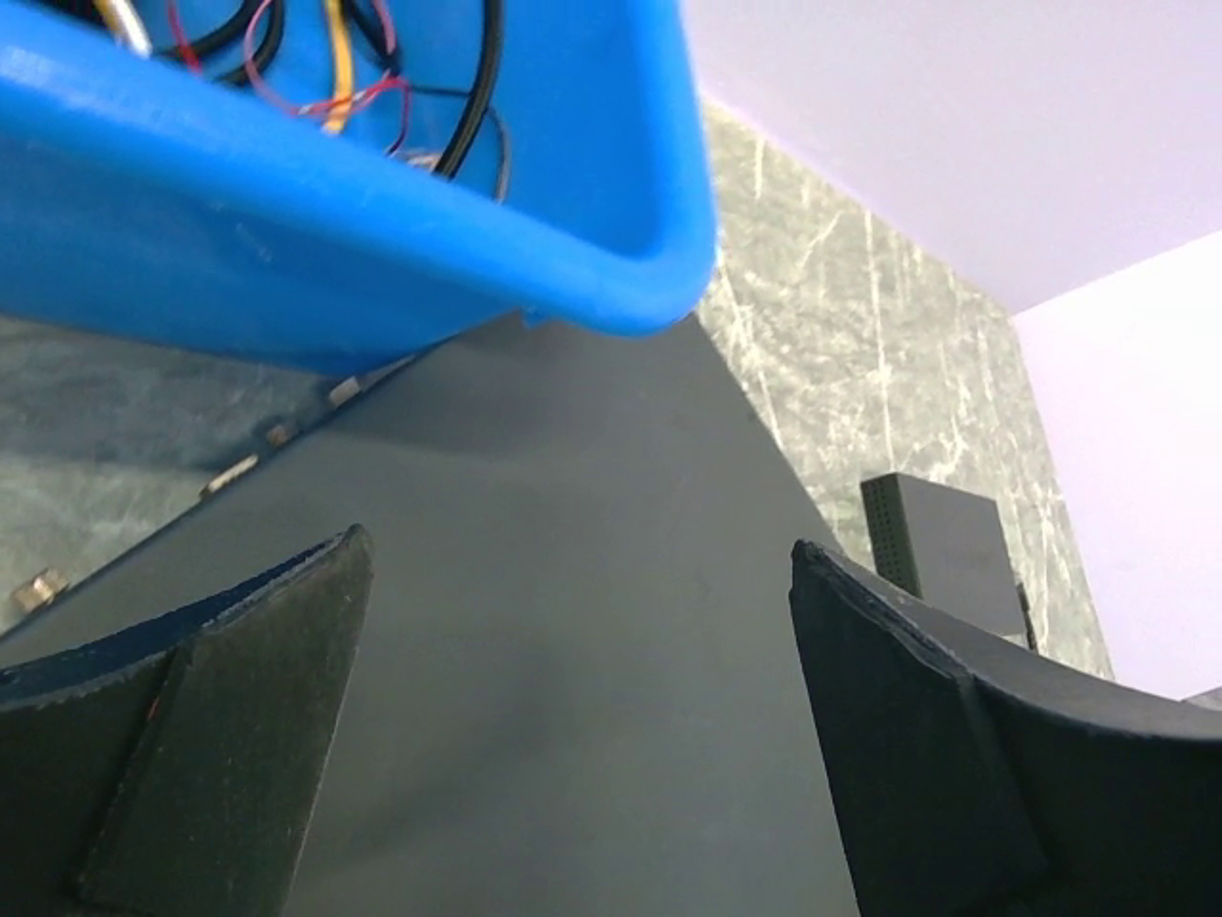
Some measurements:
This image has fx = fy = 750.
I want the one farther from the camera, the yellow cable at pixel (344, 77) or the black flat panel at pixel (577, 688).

the yellow cable

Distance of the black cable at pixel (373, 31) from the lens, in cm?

26.8 cm

